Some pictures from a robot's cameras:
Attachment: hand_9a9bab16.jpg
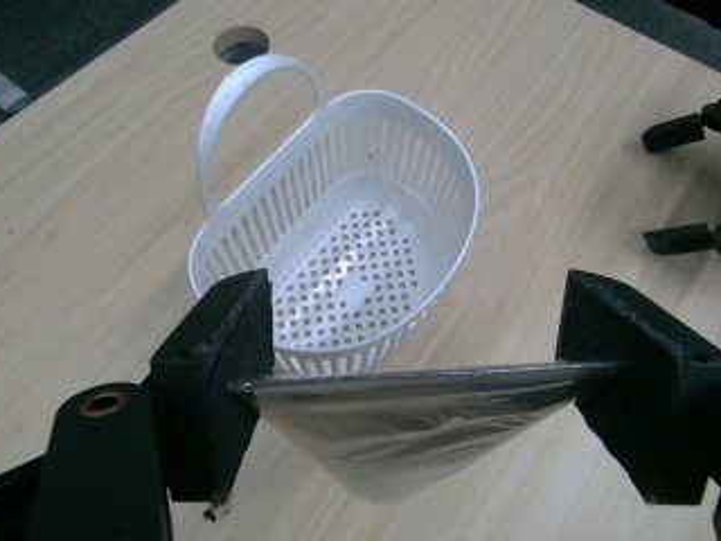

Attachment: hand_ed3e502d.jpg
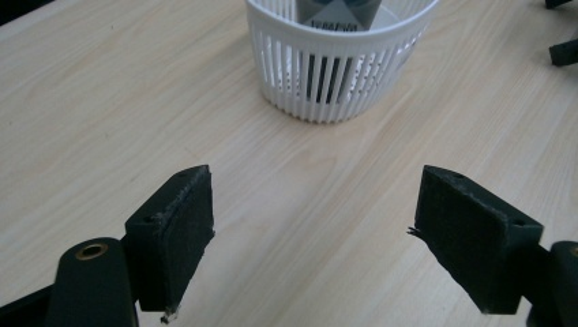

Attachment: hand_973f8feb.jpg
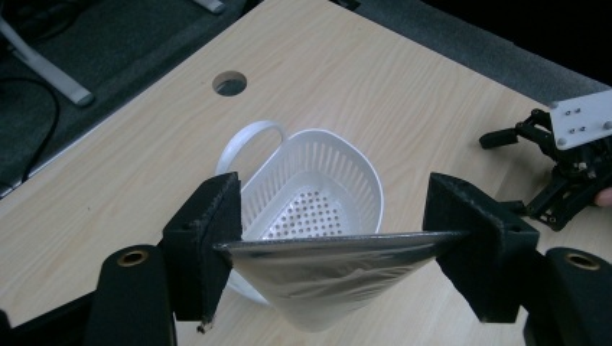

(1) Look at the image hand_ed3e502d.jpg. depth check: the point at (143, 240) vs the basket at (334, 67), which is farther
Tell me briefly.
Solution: The basket at (334, 67) is more distant.
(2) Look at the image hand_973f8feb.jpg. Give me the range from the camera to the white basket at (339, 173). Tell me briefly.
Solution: About 33.3 centimetres from the camera.
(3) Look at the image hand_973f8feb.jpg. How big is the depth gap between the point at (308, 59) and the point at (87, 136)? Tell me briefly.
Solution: The point at (308, 59) is farther by 7.6 centimetres.
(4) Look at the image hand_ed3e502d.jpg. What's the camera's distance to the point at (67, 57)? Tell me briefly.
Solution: Roughly 29.8 centimetres from the viewpoint.
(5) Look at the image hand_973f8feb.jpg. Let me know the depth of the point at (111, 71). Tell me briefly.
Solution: About 128.7 centimetres from the camera.
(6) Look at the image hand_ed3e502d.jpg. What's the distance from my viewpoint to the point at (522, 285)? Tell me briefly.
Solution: It's roughly 6.8 centimetres from the lens.
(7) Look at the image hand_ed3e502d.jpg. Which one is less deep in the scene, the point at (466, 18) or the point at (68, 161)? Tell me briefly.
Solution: Going with the point at (68, 161).
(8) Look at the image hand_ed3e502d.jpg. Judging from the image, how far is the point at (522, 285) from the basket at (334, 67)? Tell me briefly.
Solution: The distance is about 16.3 centimetres.
